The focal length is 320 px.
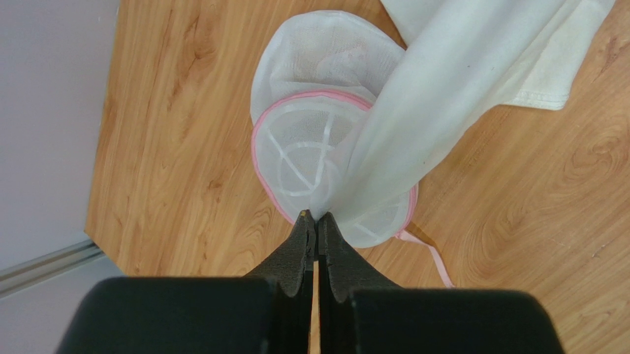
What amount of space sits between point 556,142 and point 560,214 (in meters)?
0.056

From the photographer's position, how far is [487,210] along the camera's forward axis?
0.272 meters

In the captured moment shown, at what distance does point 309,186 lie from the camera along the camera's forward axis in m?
0.277

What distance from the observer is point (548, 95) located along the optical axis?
230 millimetres

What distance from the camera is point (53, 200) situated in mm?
513

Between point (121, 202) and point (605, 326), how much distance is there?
621mm

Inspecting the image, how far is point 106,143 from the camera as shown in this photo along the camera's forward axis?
50.4cm

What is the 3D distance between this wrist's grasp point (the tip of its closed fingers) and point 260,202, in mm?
248

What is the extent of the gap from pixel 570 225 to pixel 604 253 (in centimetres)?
3.0

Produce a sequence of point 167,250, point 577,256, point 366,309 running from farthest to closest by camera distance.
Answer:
point 167,250 → point 577,256 → point 366,309

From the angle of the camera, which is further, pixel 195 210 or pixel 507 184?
pixel 195 210

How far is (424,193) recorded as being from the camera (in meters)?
0.293

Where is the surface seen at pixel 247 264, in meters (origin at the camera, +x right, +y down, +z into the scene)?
(-0.095, 0.111, 0.420)

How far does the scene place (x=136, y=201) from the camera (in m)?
0.503

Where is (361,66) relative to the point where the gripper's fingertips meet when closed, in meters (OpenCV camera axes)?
(0.036, -0.114, 0.118)

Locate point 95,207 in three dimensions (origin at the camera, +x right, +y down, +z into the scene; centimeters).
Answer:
(-39.8, 4.9, 56.2)

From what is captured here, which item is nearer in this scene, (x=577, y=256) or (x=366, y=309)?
(x=366, y=309)

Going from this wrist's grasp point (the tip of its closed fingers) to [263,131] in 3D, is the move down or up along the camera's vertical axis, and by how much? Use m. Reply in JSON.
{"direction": "up", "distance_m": 0.063}

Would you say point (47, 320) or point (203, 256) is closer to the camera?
point (203, 256)

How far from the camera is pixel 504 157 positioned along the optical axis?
0.842ft

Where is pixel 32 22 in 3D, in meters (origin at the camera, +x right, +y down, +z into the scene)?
(-0.325, -0.179, 0.359)

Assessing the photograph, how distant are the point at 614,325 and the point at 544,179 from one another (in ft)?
0.417

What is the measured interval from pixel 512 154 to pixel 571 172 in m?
0.042

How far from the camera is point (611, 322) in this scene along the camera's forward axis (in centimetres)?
24.9

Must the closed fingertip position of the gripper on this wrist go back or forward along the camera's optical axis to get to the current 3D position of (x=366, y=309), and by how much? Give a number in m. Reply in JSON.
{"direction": "back", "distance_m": 0.118}

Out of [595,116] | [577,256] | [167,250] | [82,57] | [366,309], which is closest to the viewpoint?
[366,309]

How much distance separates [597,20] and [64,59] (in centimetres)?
54.9
